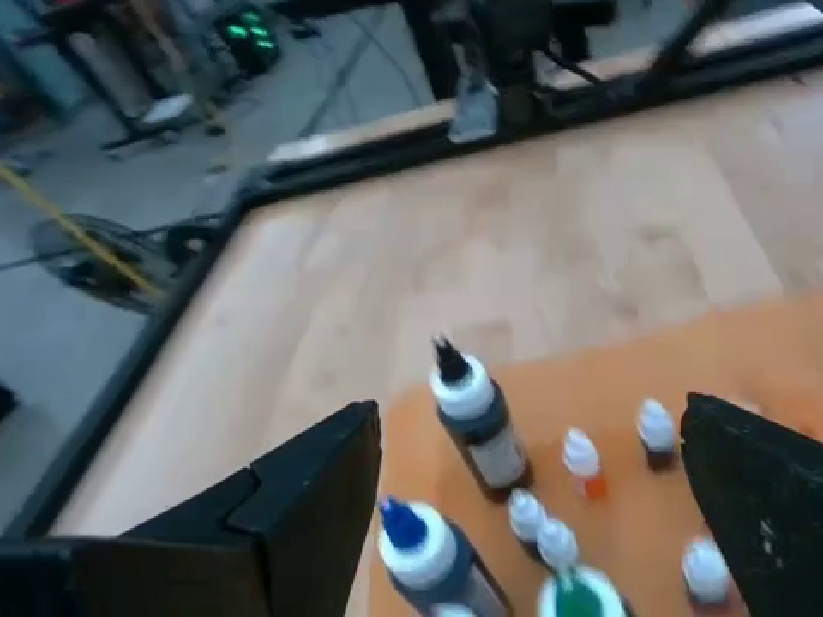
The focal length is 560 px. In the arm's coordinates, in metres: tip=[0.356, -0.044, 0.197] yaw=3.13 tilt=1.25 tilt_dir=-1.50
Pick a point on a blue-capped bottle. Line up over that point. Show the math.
Blue-capped bottle: pixel (419, 539)
Where the gripper would land: below the picture
Gap right in the picture ≈ -0.057 m
Gap up in the picture ≈ 0.034 m
Picture right, in the arm's axes = (cos(yaw), sin(yaw)) = (cos(3.13), sin(3.13)) = (-1.000, 0.012)
Picture up, in the arm's axes = (-sin(yaw), cos(yaw)) = (-0.012, -1.000)
Move = gap right × picture right + gap up × picture up = -0.057 × (-1.000, 0.012) + 0.034 × (-0.012, -1.000) = (0.057, -0.035) m
Target = tip + move = (0.356, -0.044) + (0.057, -0.035) = (0.413, -0.079) m
Distance to move = √(0.057² + (-0.035)²) = 0.067 m
Lined up already (within 0.02 m)? 0.067 ≥ 0.02, so no
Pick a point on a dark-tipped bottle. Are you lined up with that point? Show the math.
Dark-tipped bottle: pixel (474, 403)
Where the gripper would land: below the picture
Gap right in the picture ≈ -0.038 m
Gap up in the picture ≈ 0.101 m
Picture right, in the arm's axes = (cos(yaw), sin(yaw)) = (cos(3.13), sin(3.13)) = (-1.000, 0.012)
Picture up, in the arm's axes = (-sin(yaw), cos(yaw)) = (-0.012, -1.000)
Move = gap right × picture right + gap up × picture up = -0.038 × (-1.000, 0.012) + 0.101 × (-0.012, -1.000) = (0.037, -0.101) m
Target = tip + move = (0.356, -0.044) + (0.037, -0.101) = (0.393, -0.145) m
Distance to move = √(0.037² + (-0.101)²) = 0.108 m
Lined up (within 0.02 m)? 0.108 ≥ 0.02, so no
